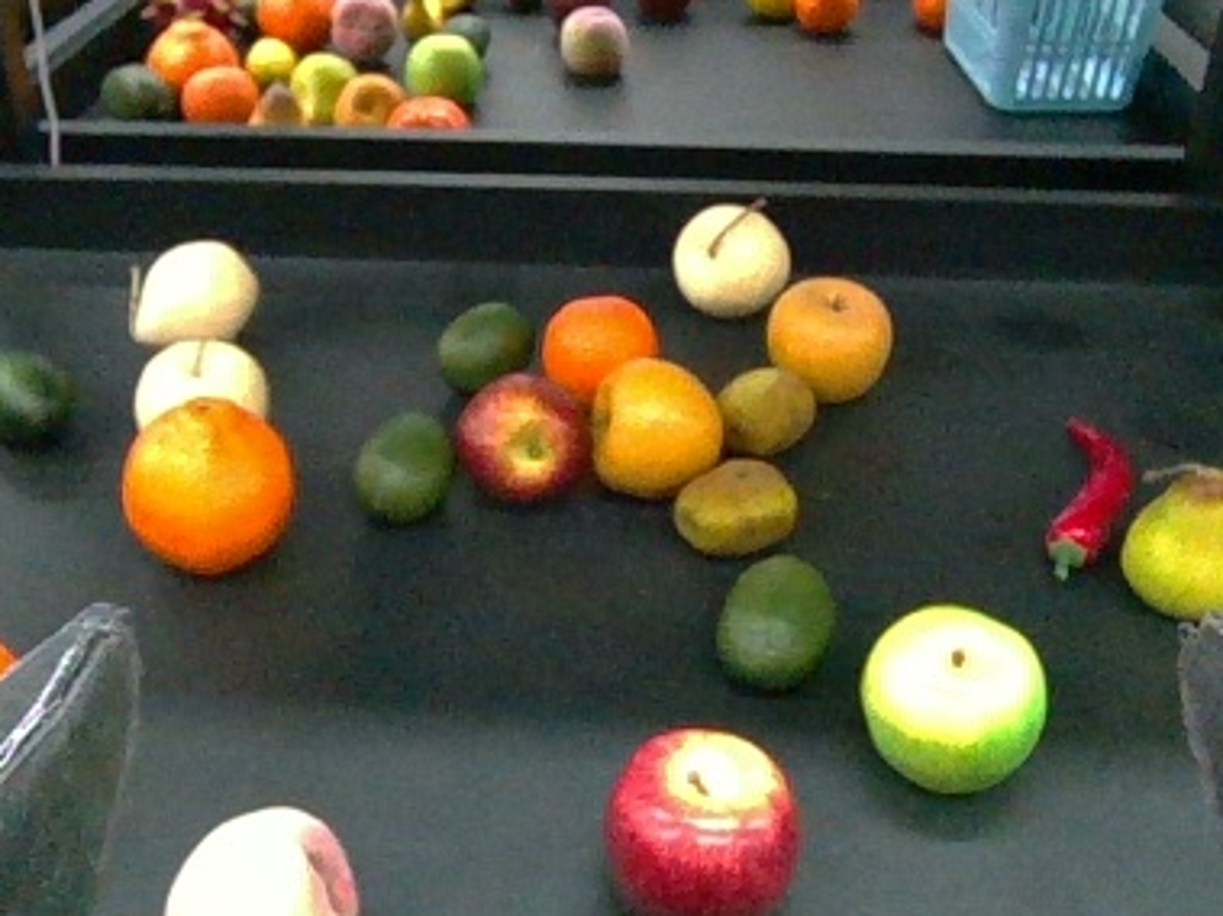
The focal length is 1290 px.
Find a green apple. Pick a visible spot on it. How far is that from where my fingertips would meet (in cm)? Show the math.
Where the fingertips would meet: pixel (645, 659), depth: about 10.0 cm
Green apple: pixel (950, 678), depth: about 58.7 cm
Ahead = object depth - fingertip depth = 58.7 - 10.0 = 48.7 cm
Right of the fingertips: about 17.7 cm
Down from the fingertips: about 11.8 cm
Distance = sqrt(ahead^2 + right^2 + down^2) = sqrt(48.7^2 + 17.7^2 + 11.8^2) = 53.1 cm
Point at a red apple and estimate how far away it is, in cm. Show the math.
Position in the image: (698, 824)
Edge pixels: (608, 835), (798, 835)
Apparent size = 798 - 608 = 190 px
Actual size: about 7.7 cm
Depth = focal length * actual size / apparent size = 1290 * 7.7 / 190 = 52.3 cm
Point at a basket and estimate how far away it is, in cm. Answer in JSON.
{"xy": [1050, 24], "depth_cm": 134.9}
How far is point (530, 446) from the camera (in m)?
0.764
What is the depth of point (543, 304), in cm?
101.7
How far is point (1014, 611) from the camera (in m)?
0.709
